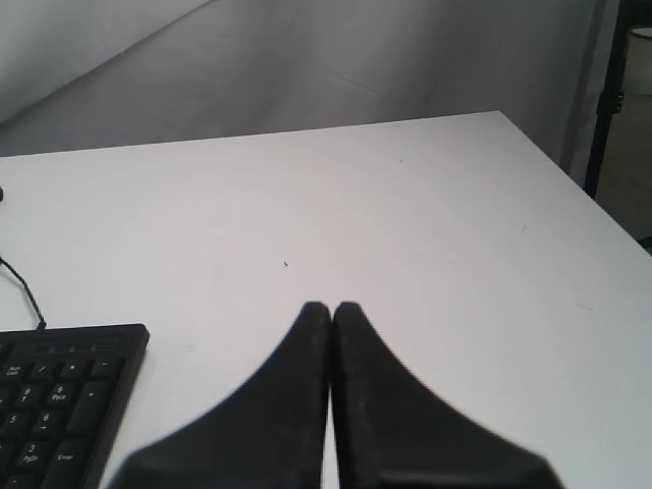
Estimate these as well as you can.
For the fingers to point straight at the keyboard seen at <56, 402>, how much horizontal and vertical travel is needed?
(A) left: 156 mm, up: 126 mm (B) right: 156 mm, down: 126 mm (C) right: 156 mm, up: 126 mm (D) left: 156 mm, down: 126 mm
(D)
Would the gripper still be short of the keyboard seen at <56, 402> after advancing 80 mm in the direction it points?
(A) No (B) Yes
(B)
